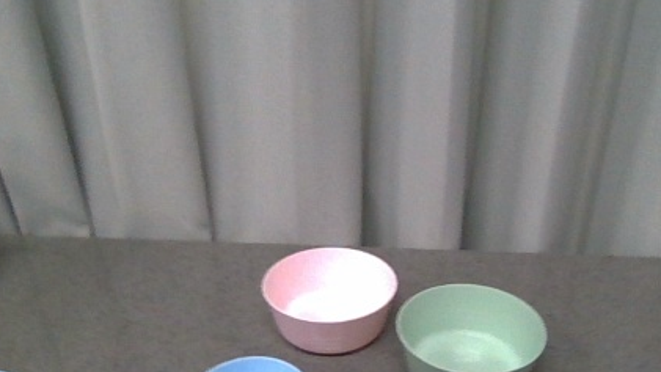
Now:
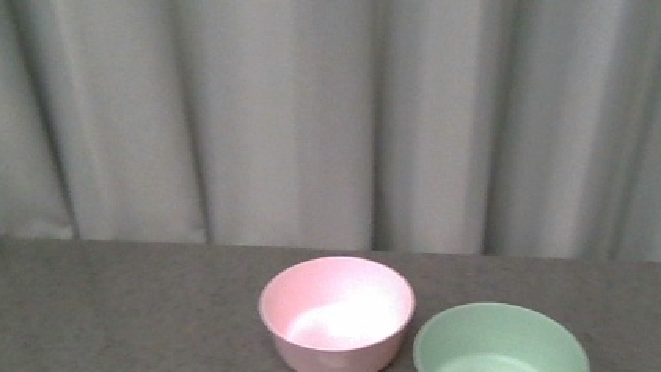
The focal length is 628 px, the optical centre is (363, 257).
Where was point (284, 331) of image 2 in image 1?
[283, 307]
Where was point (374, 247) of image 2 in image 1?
[362, 243]
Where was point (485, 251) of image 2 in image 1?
[463, 247]
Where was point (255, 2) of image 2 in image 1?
[258, 24]
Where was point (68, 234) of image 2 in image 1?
[85, 233]
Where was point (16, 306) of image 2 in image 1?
[42, 293]
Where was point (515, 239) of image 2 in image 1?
[490, 236]
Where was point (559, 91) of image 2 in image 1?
[525, 102]
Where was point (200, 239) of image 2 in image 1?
[205, 237]
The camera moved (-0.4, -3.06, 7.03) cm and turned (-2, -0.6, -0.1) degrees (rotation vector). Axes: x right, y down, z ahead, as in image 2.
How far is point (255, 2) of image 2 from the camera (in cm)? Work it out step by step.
In image 1: (258, 24)
Lens distortion: small
With the camera's turn undone = (258, 24) rotated by (2, 0.6, 0.1) degrees = (264, -1)
Shift in x = 264 − 255 = 9 px, too small to triangulate
Depth by eye ≈ 51.7 cm
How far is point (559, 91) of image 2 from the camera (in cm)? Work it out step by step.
In image 1: (525, 102)
Lens distortion: small
With the camera's turn undone = (525, 102) rotated by (2, 0.6, 0.1) degrees = (534, 78)
Shift in x = 534 − 559 = -25 px
Pixels from centre = 534 − 363 = 171 px
Depth = (focal length × move right − pixels from centre × move ahead) / shift = (628 × (-0.4) − 171 × 7.03) / (-25) = (-251.2 − 1202.13) / (-25) = -1453.33 / (-25) = 58.1 cm
